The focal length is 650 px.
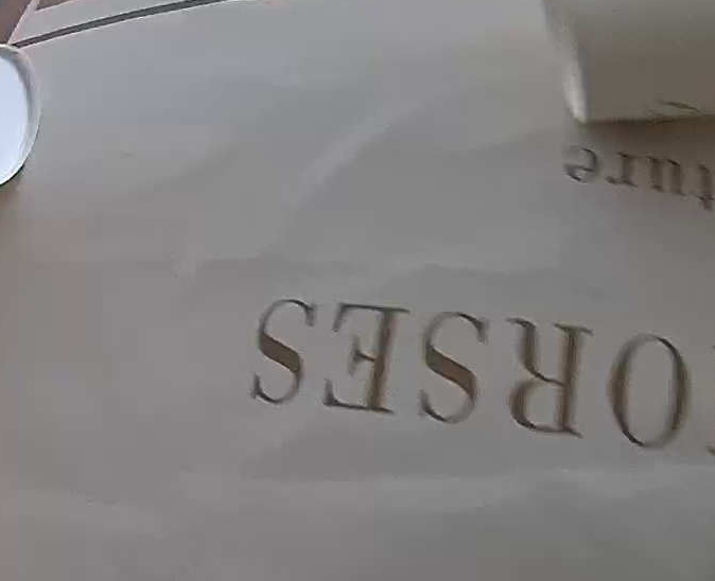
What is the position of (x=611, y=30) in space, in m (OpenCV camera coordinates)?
(0.057, -0.067, 0.142)

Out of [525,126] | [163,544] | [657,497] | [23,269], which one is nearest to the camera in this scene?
[657,497]

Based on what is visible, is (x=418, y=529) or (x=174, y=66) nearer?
(x=418, y=529)

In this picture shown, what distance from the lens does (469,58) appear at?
203 millimetres

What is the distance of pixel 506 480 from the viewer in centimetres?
15.2

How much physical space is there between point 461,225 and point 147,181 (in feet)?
0.354

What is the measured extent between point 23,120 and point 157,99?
0.061 metres

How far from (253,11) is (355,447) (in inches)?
6.75

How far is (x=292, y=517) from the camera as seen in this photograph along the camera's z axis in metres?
0.162

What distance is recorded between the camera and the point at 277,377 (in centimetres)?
17.7

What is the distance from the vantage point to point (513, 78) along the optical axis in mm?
197

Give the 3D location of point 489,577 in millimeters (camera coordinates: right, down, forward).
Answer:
(31, 69, 145)

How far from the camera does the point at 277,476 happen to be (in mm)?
167

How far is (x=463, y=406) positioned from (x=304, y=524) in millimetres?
51

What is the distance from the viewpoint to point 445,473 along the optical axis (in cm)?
15.7

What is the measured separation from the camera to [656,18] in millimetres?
137

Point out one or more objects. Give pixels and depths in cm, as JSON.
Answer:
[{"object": "tablecloth", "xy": [352, 244], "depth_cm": 18.6}]

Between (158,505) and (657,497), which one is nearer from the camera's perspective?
(657,497)
